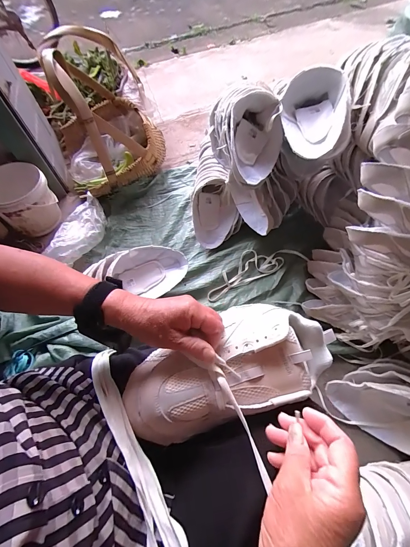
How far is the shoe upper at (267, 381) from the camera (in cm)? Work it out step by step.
Opposite edges: (123, 405), (332, 333)
Real size ~ 27.6 cm
Size in the image = sqrt((332 - 123)**2 + (405 - 333)**2) = 221 px
Focal length ~ 260 px
Depth = focal length * real size / size in the image = 260 * 27.6 / 221 = 32.5 cm
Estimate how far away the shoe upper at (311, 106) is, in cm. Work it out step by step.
Opposite edges: (315, 66), (315, 160)
Real size ~ 21.1 cm
Size in the image = 160 - 66 = 94 px
Depth = focal length * real size / size in the image = 260 * 21.1 / 94 = 58.4 cm
